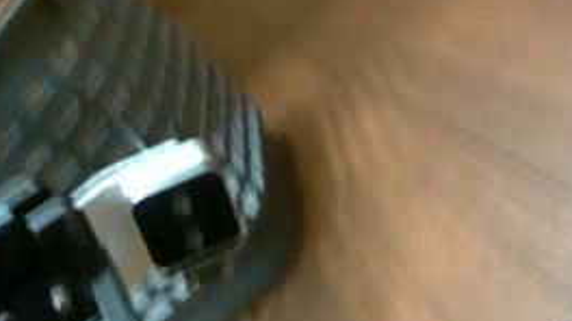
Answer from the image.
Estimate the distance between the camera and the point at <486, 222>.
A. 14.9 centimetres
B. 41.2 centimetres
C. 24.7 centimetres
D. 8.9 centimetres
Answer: B.
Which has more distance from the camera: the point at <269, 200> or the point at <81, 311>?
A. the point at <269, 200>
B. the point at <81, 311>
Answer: A.
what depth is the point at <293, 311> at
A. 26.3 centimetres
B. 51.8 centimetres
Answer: B.
